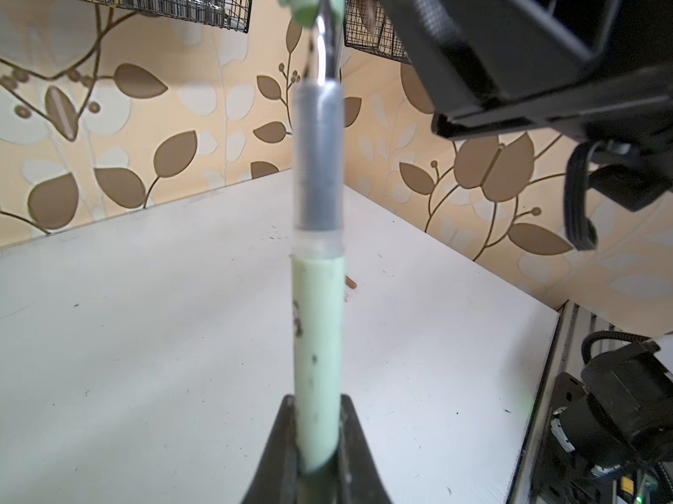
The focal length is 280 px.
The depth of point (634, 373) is 30 cm.
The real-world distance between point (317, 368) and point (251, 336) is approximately 36 cm.
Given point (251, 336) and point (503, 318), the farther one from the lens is point (503, 318).
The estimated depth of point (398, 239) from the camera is 65 cm.
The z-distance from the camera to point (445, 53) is 9 cm.
